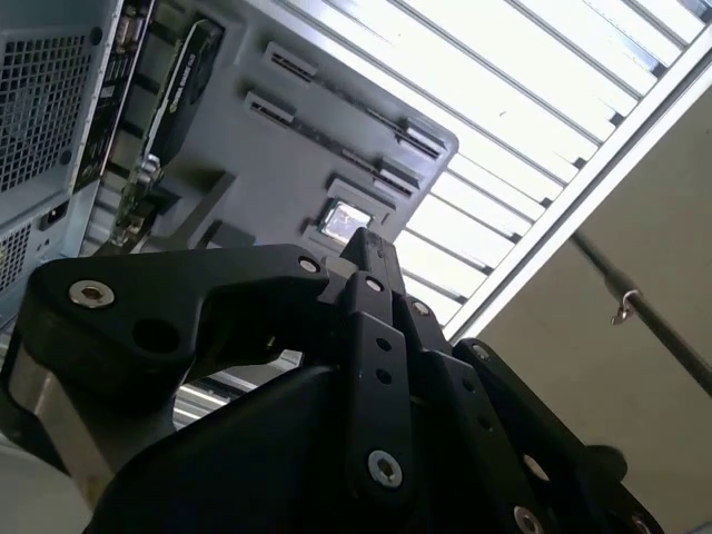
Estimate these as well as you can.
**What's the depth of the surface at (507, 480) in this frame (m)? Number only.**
0.069

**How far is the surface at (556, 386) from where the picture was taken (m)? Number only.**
1.599

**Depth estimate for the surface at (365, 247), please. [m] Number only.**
0.146

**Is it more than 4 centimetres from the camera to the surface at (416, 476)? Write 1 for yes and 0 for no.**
1

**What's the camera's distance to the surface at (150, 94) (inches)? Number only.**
13.1

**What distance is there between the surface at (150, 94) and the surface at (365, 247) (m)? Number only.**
0.277

